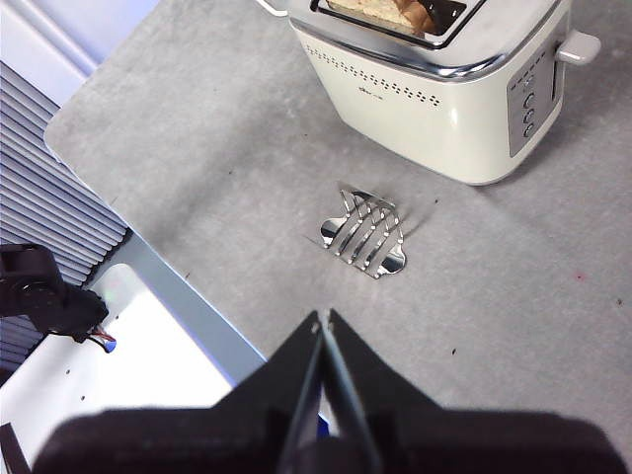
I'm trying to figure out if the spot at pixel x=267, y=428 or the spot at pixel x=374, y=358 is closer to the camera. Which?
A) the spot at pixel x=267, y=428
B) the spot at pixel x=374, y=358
A
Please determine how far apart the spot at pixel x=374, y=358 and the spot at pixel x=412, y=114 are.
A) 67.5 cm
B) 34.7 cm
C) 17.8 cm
B
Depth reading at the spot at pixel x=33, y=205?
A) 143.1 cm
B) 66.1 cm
A
